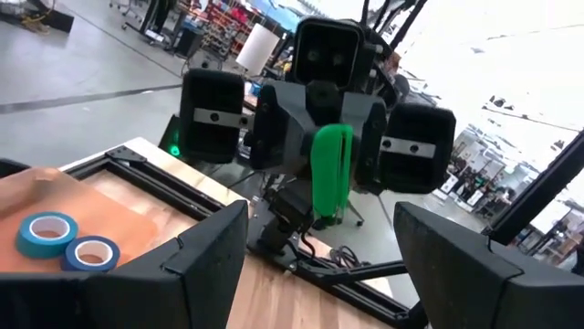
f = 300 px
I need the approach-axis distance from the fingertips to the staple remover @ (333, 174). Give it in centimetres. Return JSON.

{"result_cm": 1.9}

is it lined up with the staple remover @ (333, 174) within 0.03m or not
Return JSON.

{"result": true}

